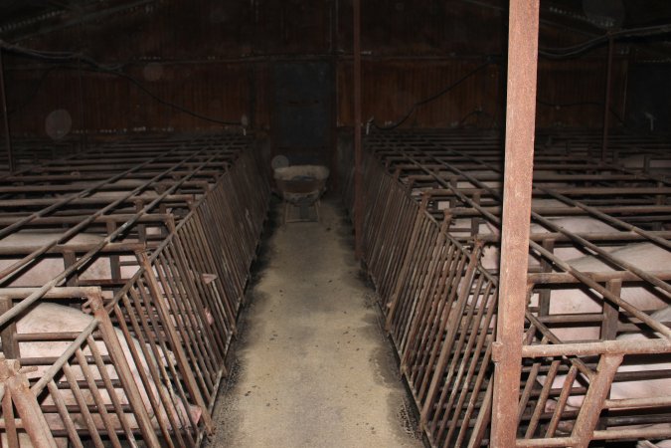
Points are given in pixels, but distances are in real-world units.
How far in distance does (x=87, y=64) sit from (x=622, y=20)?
1199cm

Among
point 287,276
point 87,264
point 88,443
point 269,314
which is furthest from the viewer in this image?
point 287,276

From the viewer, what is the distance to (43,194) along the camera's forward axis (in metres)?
7.73

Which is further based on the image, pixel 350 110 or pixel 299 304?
pixel 350 110

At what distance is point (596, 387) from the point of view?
217cm

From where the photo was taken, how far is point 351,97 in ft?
45.4

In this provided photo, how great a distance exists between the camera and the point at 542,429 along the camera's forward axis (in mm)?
3797

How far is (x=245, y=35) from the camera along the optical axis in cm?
1396

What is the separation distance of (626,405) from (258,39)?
13175 mm

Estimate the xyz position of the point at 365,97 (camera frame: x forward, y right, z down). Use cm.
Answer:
(1411, 73, -310)

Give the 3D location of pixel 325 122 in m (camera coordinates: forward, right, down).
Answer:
(14.18, -0.24, -2.48)

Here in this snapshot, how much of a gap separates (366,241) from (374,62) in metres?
7.18

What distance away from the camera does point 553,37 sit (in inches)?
565

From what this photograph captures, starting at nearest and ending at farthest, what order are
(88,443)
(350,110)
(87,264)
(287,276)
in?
(88,443), (87,264), (287,276), (350,110)

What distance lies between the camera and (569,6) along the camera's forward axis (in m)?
13.6

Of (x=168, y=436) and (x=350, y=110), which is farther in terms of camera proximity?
(x=350, y=110)

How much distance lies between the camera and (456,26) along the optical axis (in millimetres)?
14211

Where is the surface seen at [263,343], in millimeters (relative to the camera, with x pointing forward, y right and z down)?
(5805, -720, 1204)

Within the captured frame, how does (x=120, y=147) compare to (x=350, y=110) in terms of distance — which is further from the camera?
(x=350, y=110)

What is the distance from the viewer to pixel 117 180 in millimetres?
7180

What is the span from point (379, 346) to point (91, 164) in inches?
217

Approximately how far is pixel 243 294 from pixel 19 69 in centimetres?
1113

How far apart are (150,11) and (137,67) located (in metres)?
1.35
